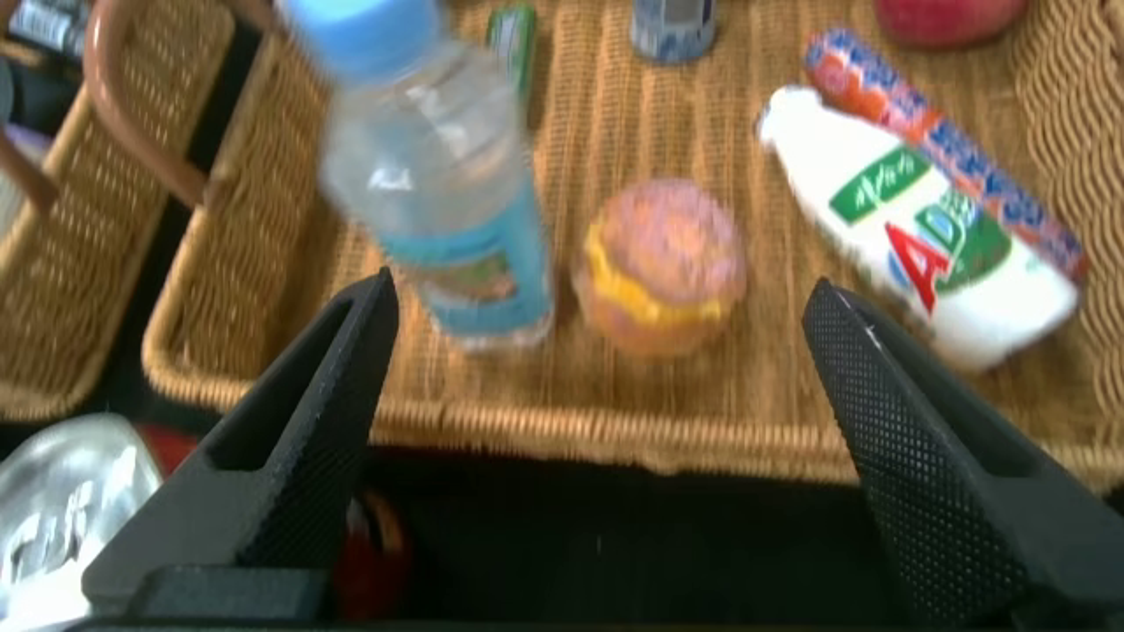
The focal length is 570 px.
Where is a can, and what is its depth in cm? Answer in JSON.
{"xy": [673, 28], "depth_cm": 31.1}
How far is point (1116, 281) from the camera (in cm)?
23.1
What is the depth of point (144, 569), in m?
0.07
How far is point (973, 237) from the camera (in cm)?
22.0
